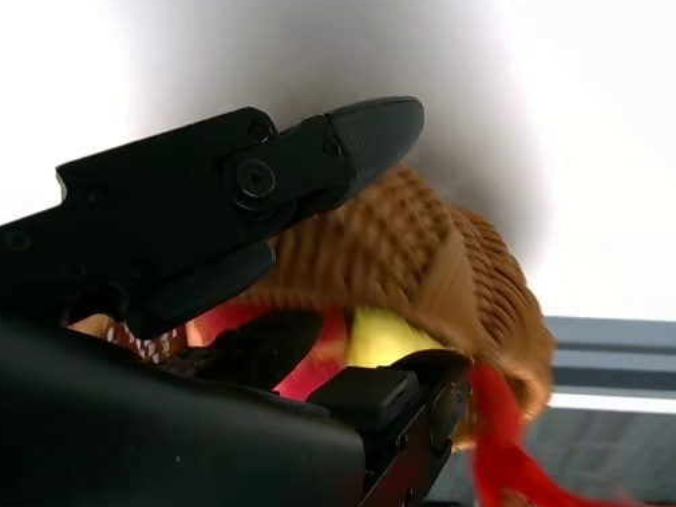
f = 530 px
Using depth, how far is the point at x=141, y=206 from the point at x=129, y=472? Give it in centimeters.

3.7 cm.

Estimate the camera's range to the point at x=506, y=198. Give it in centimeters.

26.4 cm.

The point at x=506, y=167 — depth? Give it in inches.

9.8 in.

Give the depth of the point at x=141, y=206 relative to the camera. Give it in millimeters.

79 mm.

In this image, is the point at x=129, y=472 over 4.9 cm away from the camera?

Yes.

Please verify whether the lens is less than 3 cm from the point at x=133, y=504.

No.

